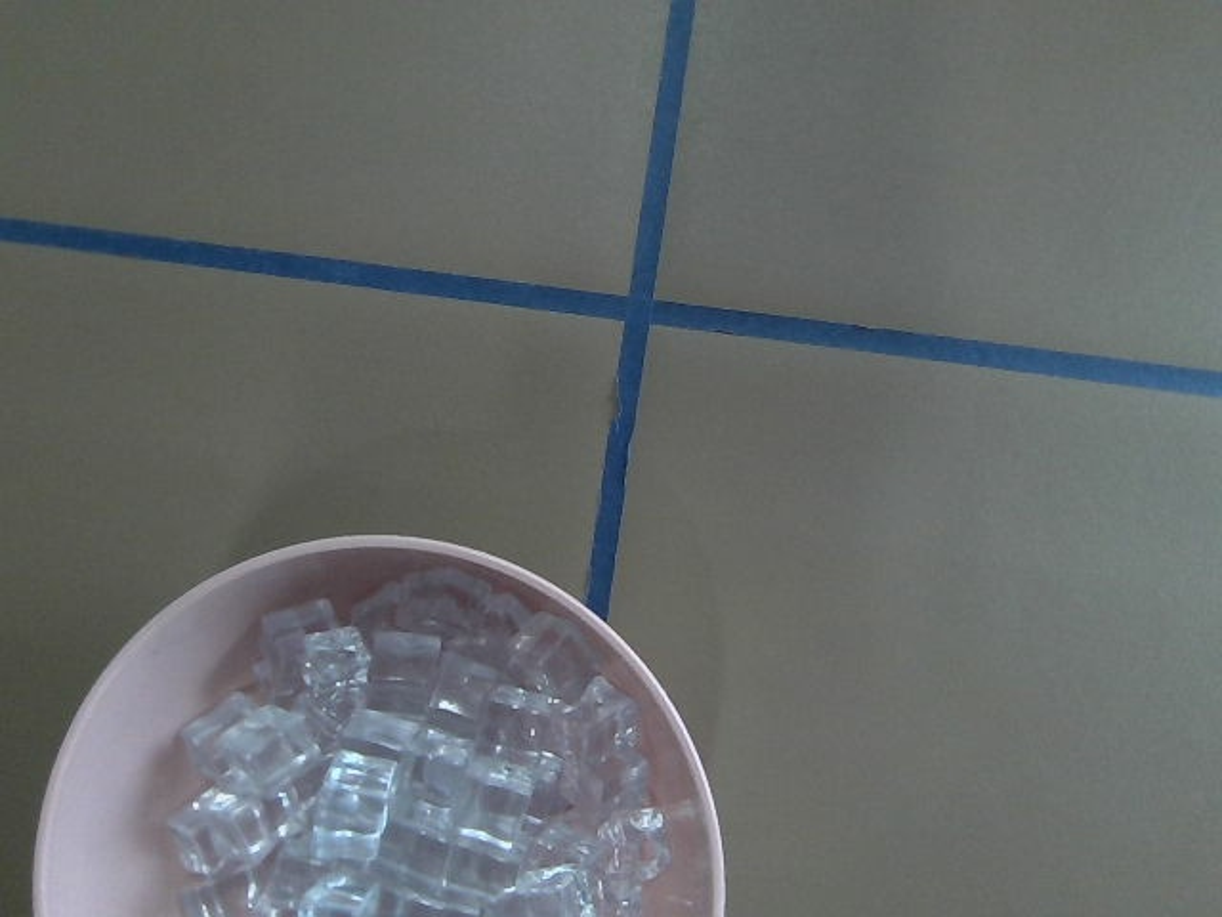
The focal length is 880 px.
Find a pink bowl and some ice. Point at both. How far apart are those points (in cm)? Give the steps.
Pink bowl: at (104, 858), depth ≈ 28.0 cm
Ice: at (354, 797), depth ≈ 29.2 cm
Gap in the image plane ≈ 7.8 cm
Depth gap = 29.2 − 28.0 = 1.2 cm
Straight-line distance = √(gap in the image plane² + depth gap²) = √(7.8² + 1.2²) = 7.9 cm
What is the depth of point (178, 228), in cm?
36.6
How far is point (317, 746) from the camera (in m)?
0.297
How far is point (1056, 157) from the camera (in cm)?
35.5
